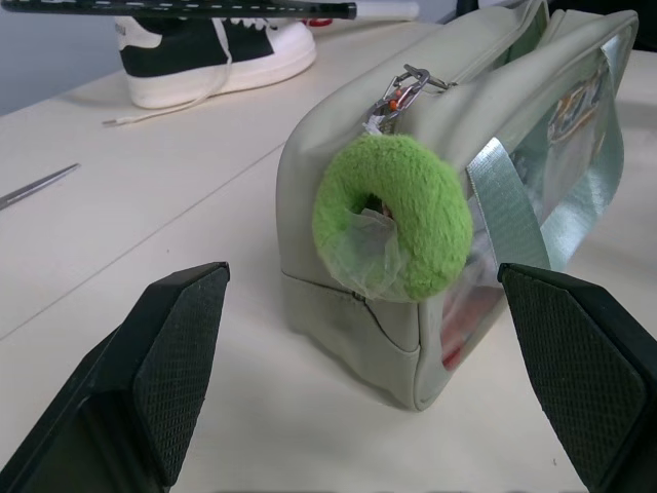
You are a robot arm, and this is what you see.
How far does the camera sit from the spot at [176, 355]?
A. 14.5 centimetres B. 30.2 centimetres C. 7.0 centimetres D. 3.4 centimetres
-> C. 7.0 centimetres
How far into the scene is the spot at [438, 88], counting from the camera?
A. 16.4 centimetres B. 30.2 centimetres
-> A. 16.4 centimetres
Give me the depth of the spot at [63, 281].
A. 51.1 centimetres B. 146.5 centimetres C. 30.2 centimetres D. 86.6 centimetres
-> C. 30.2 centimetres
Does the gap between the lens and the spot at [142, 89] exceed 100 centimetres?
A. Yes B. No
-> B. No
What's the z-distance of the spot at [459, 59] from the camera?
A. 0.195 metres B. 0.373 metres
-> A. 0.195 metres
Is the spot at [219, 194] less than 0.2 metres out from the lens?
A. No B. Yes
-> A. No
